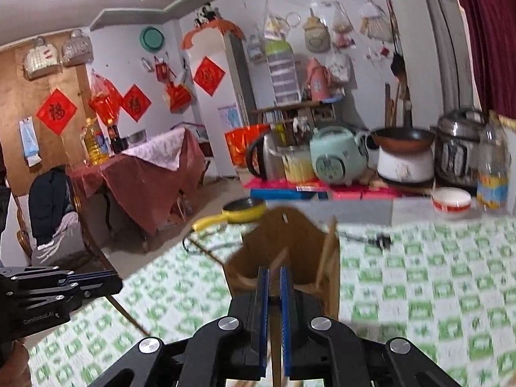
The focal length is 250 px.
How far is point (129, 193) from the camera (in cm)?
149.7
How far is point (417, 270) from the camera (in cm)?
43.1
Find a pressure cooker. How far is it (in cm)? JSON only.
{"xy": [459, 128], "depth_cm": 67.6}
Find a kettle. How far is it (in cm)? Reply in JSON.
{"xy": [269, 168], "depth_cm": 118.0}
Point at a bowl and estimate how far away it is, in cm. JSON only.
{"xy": [452, 203], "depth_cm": 56.0}
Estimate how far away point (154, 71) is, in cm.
246.1
